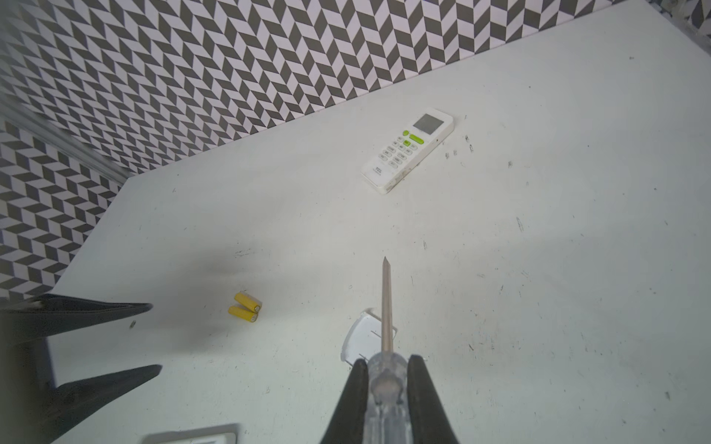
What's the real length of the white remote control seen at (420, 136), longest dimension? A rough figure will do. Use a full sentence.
The span of the white remote control seen at (420, 136) along its longest direction is 6 inches.

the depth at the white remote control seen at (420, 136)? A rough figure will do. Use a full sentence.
The white remote control seen at (420, 136) has a depth from the camera of 14 inches.

